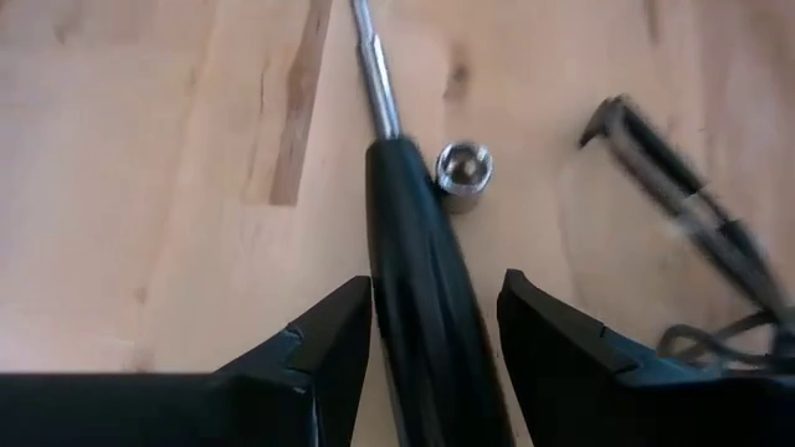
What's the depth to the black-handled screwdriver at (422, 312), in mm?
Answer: Roughly 99mm.
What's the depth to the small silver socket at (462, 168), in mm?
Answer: Roughly 116mm.
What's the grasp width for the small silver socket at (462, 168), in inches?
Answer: 0.6in
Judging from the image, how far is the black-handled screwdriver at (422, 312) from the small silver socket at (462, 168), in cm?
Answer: Roughly 4.4cm in a straight line.
